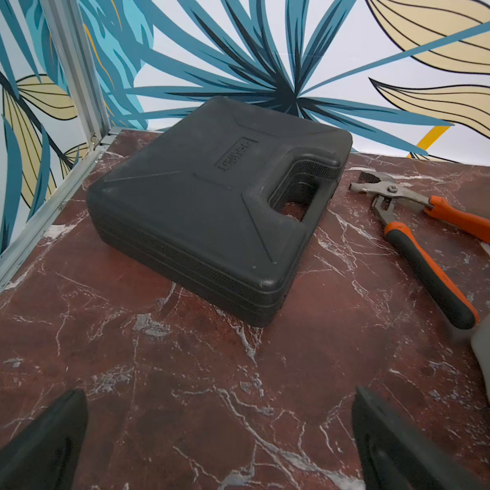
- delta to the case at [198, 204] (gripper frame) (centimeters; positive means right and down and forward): -1.4, -1.3, 15.3
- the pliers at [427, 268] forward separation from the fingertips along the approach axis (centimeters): 14.8
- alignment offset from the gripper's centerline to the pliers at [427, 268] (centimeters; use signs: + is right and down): 19.0, 4.2
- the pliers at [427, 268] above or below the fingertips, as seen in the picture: above
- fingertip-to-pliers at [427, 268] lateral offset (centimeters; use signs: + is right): 19.0
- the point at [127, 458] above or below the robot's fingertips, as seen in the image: below
